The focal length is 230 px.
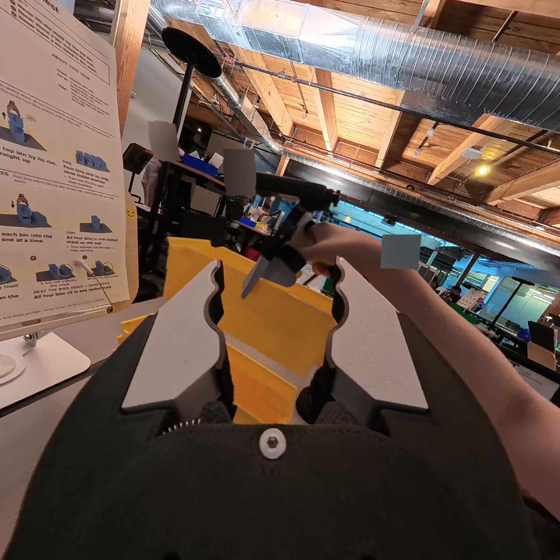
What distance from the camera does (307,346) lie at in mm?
315

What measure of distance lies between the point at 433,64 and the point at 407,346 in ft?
8.970

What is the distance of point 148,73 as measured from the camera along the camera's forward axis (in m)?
4.151

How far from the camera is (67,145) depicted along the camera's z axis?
1.118 ft

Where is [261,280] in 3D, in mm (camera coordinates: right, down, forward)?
(-25, 1, 325)

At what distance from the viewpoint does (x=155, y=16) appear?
100.62 inches

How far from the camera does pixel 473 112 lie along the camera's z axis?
207.8 centimetres

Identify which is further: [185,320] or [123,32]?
[123,32]

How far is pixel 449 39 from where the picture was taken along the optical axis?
176.9 centimetres

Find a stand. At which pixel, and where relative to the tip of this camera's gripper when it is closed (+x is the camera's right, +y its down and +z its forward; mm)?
(54,366), offset (-401, 169, 265)

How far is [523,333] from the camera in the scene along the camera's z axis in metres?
4.748

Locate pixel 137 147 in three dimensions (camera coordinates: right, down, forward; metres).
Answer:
(-1.483, -1.386, 2.451)

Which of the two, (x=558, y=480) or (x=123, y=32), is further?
(x=123, y=32)

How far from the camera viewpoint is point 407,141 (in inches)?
181.11

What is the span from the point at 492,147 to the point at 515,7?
277.4 cm

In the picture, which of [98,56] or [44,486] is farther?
[98,56]

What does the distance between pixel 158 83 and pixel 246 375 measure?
5.921 metres

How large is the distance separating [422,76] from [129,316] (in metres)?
2.709
